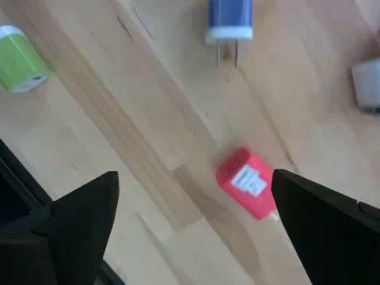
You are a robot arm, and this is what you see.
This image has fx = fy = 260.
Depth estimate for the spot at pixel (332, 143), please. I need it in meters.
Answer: 0.203 m.
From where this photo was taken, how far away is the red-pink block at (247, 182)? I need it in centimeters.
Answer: 17.4 cm.
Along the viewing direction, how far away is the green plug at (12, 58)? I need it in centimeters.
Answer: 15.8 cm.
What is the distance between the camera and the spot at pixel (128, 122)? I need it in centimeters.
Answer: 19.6 cm.
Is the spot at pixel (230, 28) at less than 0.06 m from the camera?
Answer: No.
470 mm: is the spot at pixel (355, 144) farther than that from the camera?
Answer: No.
